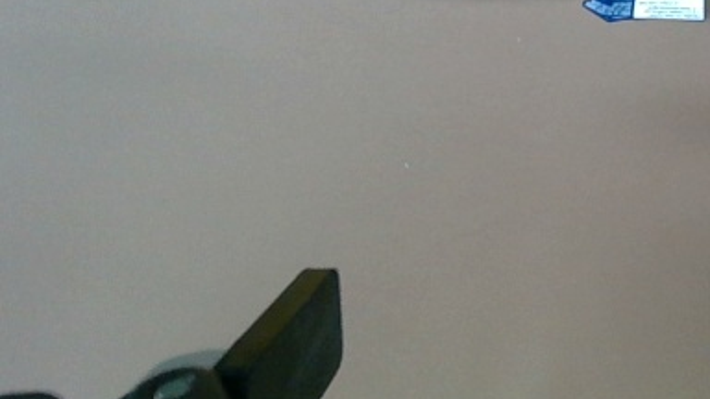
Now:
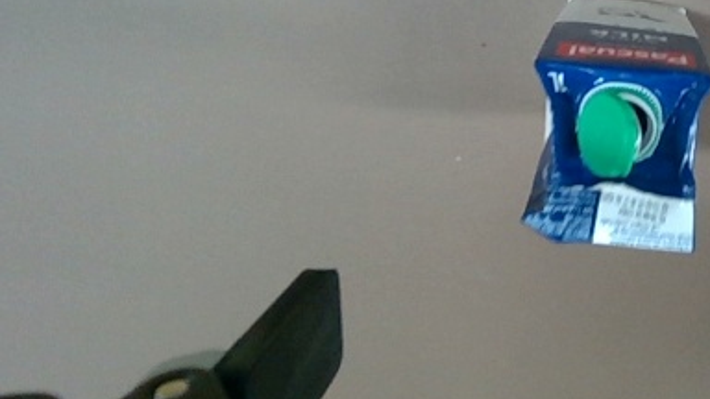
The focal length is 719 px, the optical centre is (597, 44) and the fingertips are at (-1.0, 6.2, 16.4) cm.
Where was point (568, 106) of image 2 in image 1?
out of view
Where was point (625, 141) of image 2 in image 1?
out of view
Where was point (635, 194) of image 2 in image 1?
out of view
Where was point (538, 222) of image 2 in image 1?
[595, 5]
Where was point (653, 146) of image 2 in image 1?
out of view
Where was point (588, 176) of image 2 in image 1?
out of view
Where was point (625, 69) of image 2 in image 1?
out of view
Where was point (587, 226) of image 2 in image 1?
[628, 7]
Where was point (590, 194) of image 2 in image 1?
out of view
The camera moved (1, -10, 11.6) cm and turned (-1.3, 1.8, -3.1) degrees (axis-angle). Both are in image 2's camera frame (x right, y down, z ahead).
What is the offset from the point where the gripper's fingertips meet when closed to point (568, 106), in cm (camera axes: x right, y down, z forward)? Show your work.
Match in image 1: out of view, so can't triangulate
Depth by eye ≈ 28.3 cm
Right of the camera = (x − centre x) × depth / focal length = (568 − 597) × 28.3 / 719 = -1.1 cm
Down from the camera = (y − centre y) × depth / focal length = (106 − 44) × 28.3 / 719 = 2.4 cm
From the fingertips = (right, down, depth) − fingertips = (-1.1, 2.4, 28.3) − (-1.0, 6.2, 16.4) = (-0.1, -3.8, 11.9) cm
Between the fingers? no
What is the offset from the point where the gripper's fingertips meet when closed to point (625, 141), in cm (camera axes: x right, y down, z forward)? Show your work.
Match in image 1: out of view, so can't triangulate
Depth by eye ≈ 26.7 cm
Right of the camera = (x − centre x) × depth / focal length = (625 − 597) × 26.7 / 719 = 1.0 cm
Down from the camera = (y − centre y) × depth / focal length = (141 − 44) × 26.7 / 719 = 3.6 cm
From the fingertips = (right, down, depth) − fingertips = (1.0, 3.6, 26.7) − (-1.0, 6.2, 16.4) = (2.0, -2.6, 10.3) cm
Between the fingers? no
